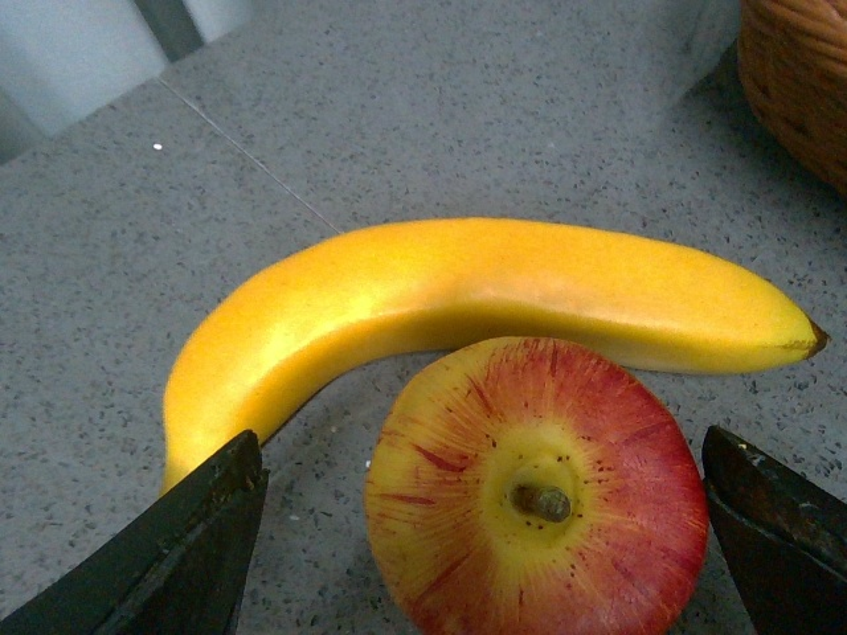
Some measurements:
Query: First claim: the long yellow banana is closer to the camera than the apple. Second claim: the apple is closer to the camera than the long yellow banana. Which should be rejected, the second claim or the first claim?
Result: the first claim
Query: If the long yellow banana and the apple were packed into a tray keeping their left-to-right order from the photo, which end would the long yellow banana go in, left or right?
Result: left
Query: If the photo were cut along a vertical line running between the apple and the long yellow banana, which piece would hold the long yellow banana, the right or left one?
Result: left
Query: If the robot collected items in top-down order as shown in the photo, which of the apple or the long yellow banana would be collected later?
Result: the apple
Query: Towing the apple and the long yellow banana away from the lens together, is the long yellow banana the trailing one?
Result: no
